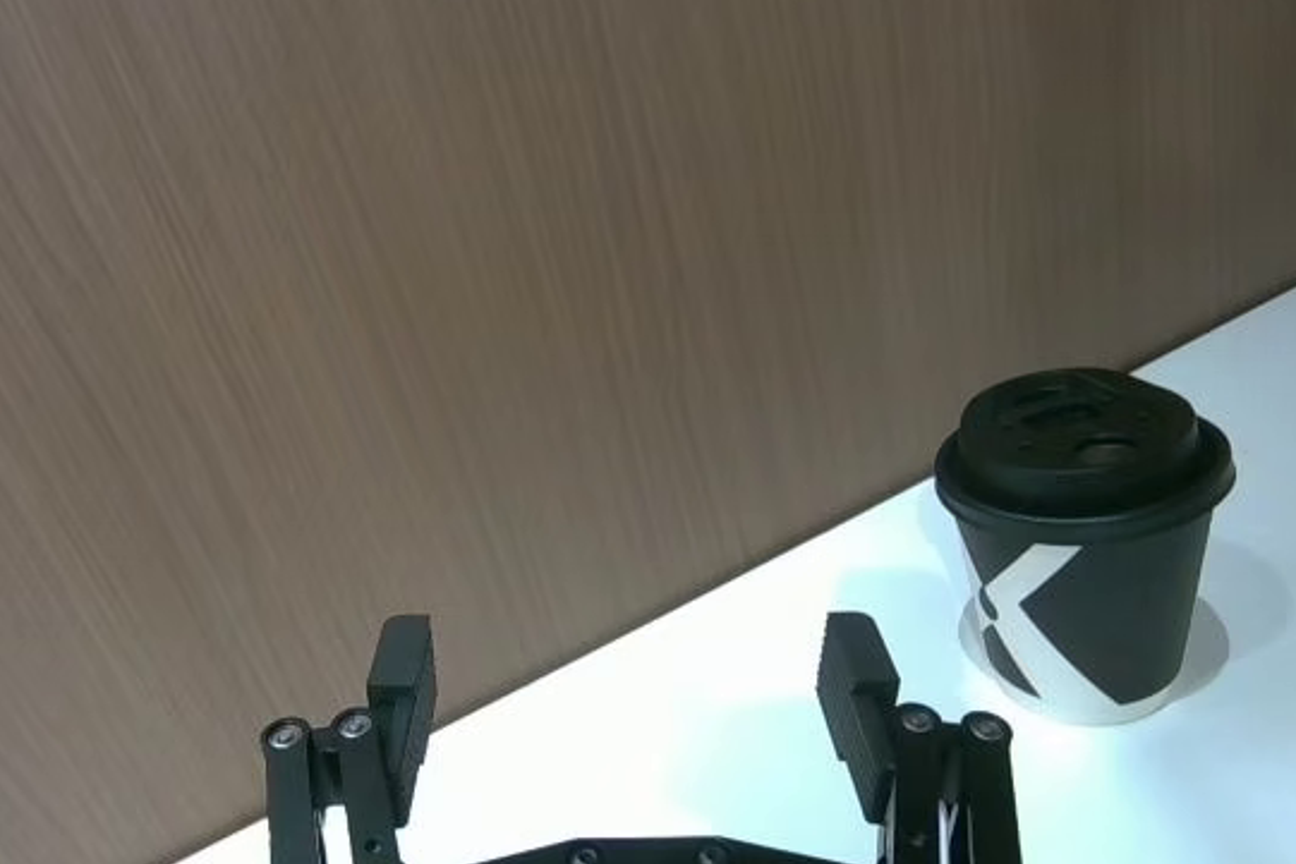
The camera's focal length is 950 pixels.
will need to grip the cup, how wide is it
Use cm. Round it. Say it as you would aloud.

eight centimetres

